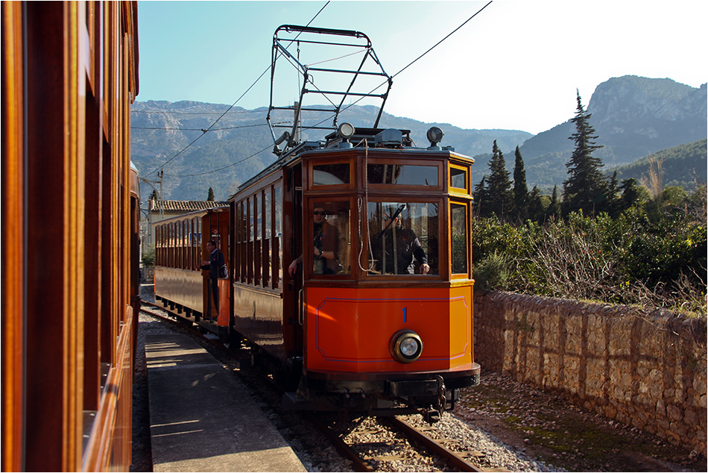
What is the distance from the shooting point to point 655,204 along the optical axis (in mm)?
30547

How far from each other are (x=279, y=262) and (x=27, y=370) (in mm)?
5985

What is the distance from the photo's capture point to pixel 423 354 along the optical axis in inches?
236

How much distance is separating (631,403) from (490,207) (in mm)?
36595

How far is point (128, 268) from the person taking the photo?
14.7ft

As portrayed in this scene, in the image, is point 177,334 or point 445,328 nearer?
point 445,328

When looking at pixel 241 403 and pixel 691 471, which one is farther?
pixel 241 403

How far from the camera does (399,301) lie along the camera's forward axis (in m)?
5.94

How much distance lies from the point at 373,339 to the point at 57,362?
4879 millimetres

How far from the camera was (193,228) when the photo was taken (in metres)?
14.5

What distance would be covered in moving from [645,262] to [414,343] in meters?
4.68

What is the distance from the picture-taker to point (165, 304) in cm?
2044

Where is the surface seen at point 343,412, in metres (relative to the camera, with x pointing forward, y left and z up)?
(6.30, 0.11, -1.92)

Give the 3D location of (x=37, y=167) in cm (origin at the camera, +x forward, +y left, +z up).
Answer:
(108, 59, 13)

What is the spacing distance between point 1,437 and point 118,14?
254 centimetres

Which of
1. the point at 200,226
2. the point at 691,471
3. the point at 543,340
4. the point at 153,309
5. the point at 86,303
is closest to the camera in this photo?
the point at 86,303

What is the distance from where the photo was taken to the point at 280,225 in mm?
6953

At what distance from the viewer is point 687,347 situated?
5.59 m

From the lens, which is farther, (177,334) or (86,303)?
(177,334)

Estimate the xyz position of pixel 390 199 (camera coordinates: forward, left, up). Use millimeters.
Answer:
(5973, -382, 382)

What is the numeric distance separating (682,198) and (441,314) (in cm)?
2351

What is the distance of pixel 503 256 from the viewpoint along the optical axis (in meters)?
10.8

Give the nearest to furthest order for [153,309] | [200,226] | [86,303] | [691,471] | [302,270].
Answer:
[86,303]
[691,471]
[302,270]
[200,226]
[153,309]
